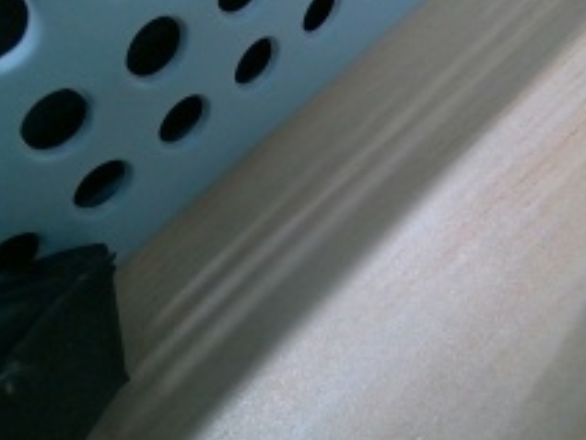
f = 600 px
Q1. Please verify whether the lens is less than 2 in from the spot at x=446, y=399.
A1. nope

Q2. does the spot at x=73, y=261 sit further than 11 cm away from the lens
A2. nope

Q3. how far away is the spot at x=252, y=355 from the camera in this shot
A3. Roughly 10.0 cm from the viewpoint.

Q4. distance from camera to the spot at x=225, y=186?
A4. 10.7 cm, roughly.

